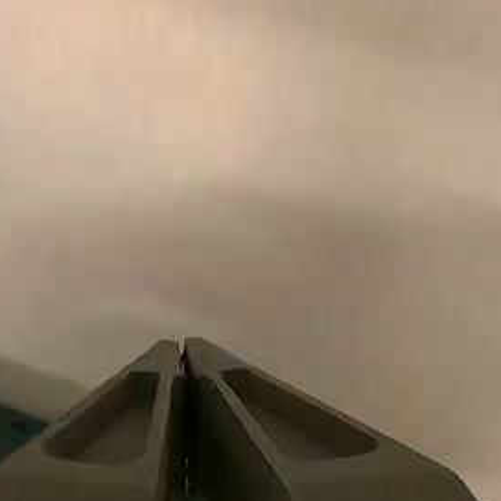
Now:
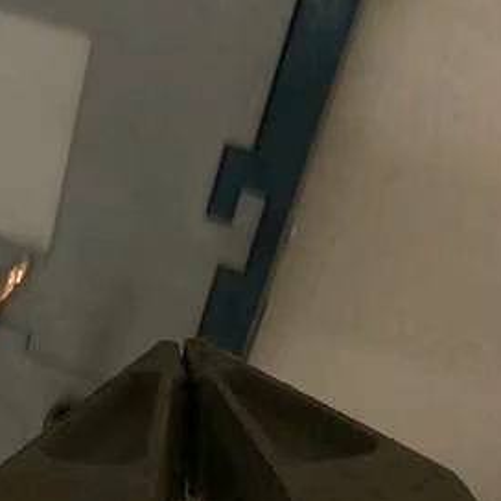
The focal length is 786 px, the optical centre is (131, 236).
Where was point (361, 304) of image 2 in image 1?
out of view
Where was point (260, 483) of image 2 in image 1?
on the gripper
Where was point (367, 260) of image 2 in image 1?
out of view
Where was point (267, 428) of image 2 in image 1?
on the gripper
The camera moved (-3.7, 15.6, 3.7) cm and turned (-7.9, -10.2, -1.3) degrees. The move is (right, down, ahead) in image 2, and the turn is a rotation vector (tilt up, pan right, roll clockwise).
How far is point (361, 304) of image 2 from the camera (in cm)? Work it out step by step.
In image 1: out of view, so can't triangulate
Depth ≈ 24.2 cm
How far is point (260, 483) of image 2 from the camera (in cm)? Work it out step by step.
In image 1: it moves with the camera, so can't triangulate
Depth ≈ 8.9 cm
